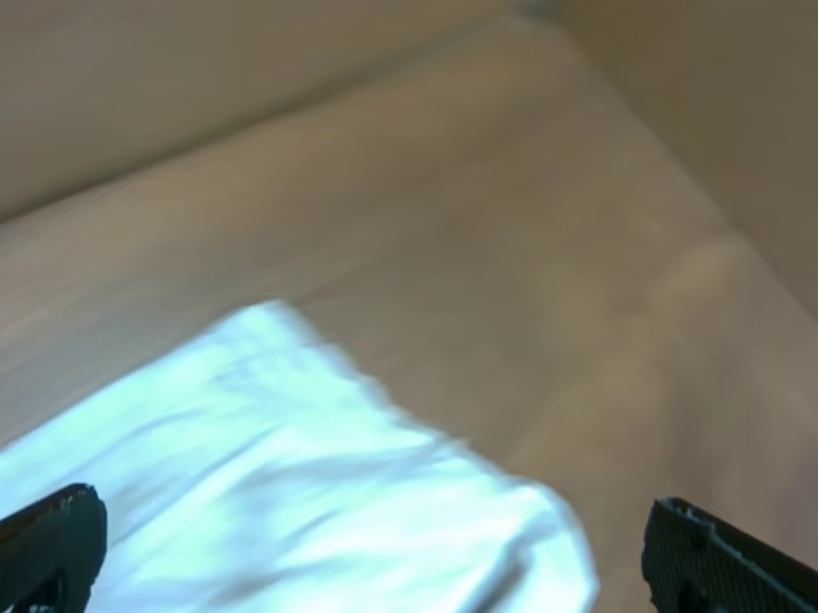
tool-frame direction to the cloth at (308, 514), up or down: down
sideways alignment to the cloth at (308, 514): 5.0 centimetres to the left
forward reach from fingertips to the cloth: 23.3 centimetres
